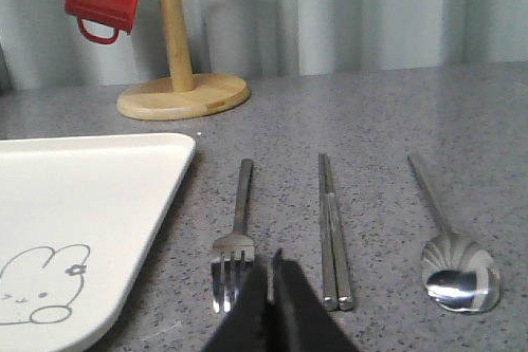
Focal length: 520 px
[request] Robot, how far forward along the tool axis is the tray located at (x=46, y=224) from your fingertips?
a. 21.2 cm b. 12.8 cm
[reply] a
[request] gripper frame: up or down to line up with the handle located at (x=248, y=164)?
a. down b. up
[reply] a
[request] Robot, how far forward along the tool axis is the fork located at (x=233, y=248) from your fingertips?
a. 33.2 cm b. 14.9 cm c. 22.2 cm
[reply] b
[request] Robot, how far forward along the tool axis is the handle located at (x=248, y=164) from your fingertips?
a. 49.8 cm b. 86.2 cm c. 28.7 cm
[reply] c
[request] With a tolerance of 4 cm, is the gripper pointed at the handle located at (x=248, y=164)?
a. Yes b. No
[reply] b
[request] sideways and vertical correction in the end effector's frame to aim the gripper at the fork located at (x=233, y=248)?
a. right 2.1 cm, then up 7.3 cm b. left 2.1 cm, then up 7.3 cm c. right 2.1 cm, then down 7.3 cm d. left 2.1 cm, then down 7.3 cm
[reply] d
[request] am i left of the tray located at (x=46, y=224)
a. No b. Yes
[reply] a
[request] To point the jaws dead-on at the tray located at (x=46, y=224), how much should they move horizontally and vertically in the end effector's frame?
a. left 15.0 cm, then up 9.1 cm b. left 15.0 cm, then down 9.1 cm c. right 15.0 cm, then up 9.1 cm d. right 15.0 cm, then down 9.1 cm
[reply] b
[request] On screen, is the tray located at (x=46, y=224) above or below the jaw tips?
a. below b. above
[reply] b
